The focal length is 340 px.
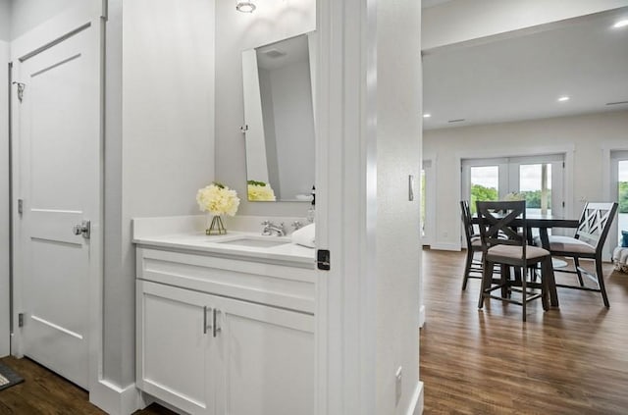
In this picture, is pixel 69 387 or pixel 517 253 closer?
pixel 69 387

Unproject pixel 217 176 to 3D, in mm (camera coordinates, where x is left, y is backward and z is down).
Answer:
(640, -2268, -208)

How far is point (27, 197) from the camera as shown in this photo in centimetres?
220

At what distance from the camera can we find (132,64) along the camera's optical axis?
172 centimetres

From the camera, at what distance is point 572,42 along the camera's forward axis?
10.9 feet

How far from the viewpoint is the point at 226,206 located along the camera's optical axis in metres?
1.97

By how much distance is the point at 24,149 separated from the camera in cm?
221

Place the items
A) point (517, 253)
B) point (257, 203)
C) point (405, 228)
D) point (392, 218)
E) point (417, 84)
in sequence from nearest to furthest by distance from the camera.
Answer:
point (392, 218)
point (405, 228)
point (417, 84)
point (257, 203)
point (517, 253)

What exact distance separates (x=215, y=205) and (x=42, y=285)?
1246mm

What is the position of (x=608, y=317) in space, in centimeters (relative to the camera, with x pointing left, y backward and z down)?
(-263, -306, 98)

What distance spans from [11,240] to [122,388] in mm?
1434

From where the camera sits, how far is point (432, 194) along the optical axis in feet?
24.2

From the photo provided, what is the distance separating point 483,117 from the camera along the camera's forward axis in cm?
623

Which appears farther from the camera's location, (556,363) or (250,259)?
(556,363)

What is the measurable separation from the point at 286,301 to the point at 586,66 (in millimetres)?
4568

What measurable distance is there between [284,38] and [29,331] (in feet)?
8.04

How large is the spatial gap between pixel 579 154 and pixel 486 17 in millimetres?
5020

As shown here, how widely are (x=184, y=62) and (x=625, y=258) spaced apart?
611cm

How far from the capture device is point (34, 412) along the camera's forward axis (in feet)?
5.55

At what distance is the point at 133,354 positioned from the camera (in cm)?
172

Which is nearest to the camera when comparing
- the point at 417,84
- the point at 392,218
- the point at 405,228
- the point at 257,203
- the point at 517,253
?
the point at 392,218

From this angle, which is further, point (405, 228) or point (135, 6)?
point (135, 6)

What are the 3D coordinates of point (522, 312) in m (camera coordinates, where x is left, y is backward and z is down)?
(-1.89, -3.10, 0.95)
